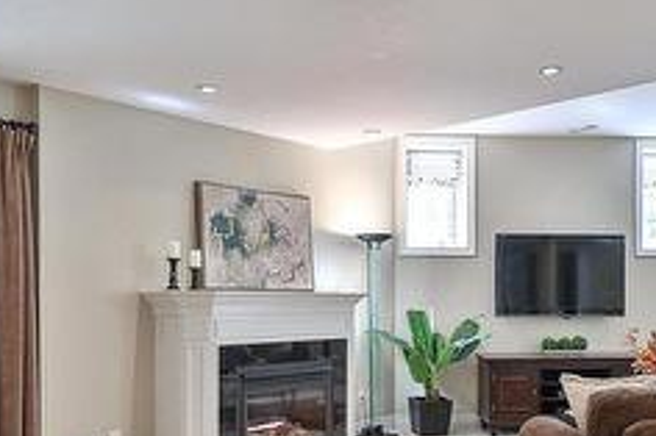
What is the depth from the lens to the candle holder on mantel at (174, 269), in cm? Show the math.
Edges: (173, 241), (173, 290)
Actual size across the view ≈ 33.6 cm
Size in the image = 290 - 241 = 49 px
Focal length ≈ 700 px
Depth = focal length × actual size / size in the image = 700 × 33.6 / 49 = 480.0 cm
